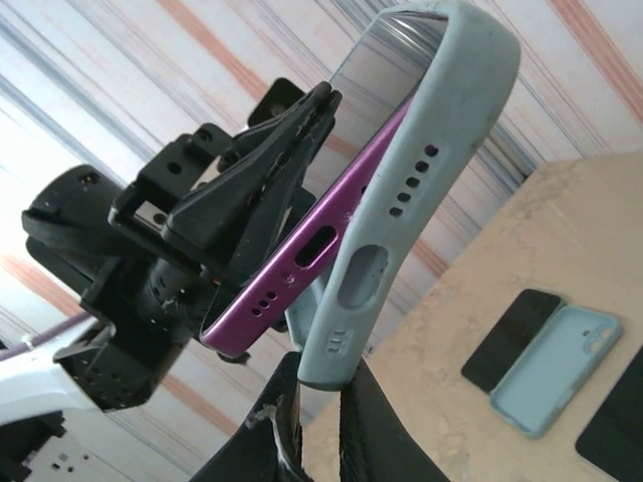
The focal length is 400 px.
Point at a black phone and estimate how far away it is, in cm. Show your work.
Pixel: (534, 306)
Opposite edges: (472, 382), (546, 293)
Size in the image = sqrt((546 - 472)^2 + (382 - 293)^2) = 116 px
True size ≈ 14.5 cm
Depth = focal length * true size / size in the image = 400 * 14.5 / 116 = 50.0 cm
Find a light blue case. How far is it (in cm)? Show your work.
Pixel: (577, 336)
Opposite edges: (510, 422), (596, 312)
Size in the image = sqrt((596 - 510)^2 + (422 - 312)^2) = 140 px
True size ≈ 15.0 cm
Depth = focal length * true size / size in the image = 400 * 15.0 / 140 = 42.9 cm
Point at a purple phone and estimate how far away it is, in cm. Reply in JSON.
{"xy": [311, 246], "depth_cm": 9.9}
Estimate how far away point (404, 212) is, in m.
0.07
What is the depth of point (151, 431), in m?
0.76
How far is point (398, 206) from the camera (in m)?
0.07
